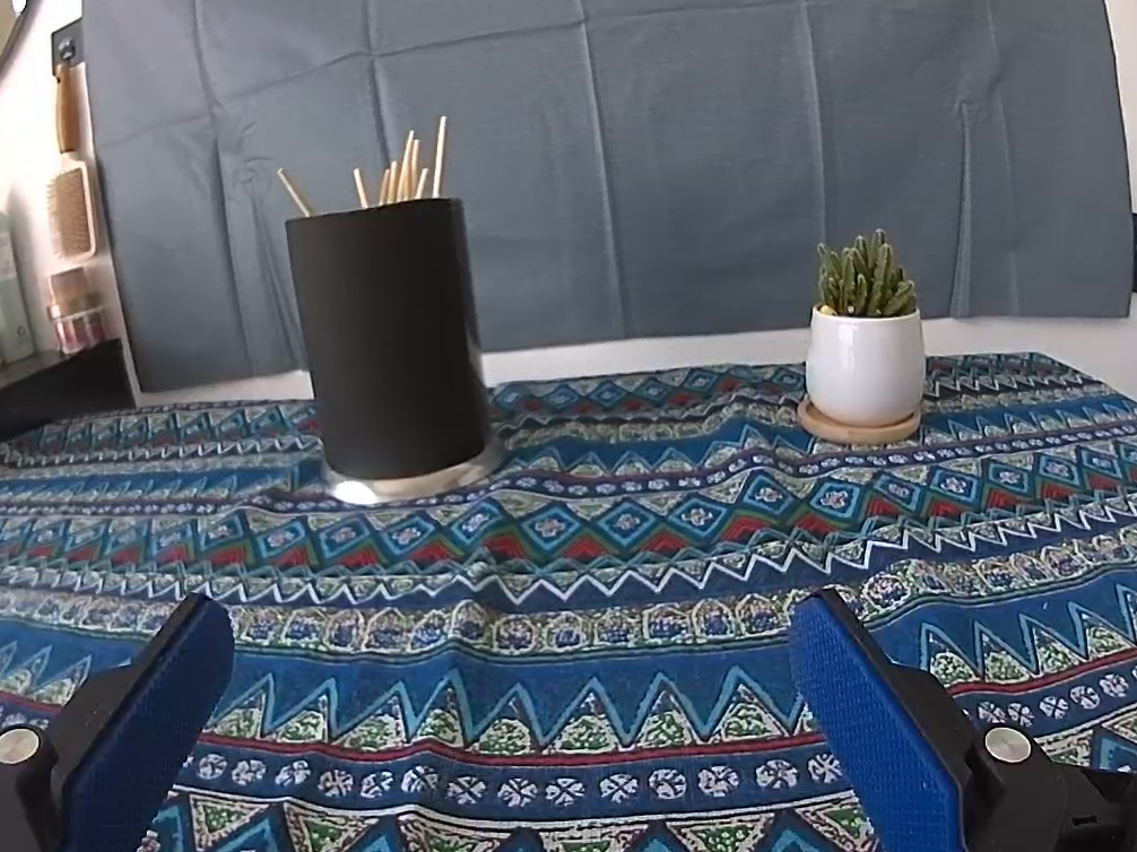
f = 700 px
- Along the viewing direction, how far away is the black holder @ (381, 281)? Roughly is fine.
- 37 centimeters
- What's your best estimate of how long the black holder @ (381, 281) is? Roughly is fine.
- 15 centimeters
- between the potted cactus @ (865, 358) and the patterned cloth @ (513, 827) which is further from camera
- the potted cactus
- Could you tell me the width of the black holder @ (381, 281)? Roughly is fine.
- 10 centimeters
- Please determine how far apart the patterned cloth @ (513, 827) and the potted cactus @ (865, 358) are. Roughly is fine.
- 32 centimeters
